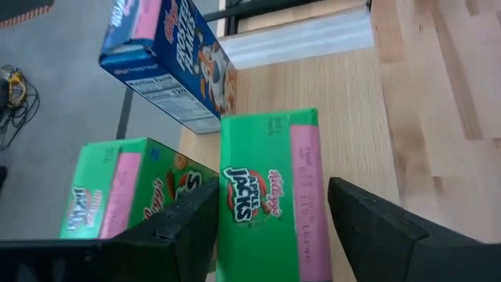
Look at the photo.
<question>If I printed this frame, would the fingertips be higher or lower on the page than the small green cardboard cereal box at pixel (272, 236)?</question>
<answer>higher</answer>
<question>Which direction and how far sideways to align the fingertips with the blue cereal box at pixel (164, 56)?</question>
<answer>left by 0.063m</answer>
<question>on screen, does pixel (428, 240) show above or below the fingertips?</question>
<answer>below</answer>
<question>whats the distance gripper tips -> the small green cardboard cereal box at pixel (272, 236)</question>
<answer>0.024m</answer>
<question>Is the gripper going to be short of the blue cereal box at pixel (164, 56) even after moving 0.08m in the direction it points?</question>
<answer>no</answer>
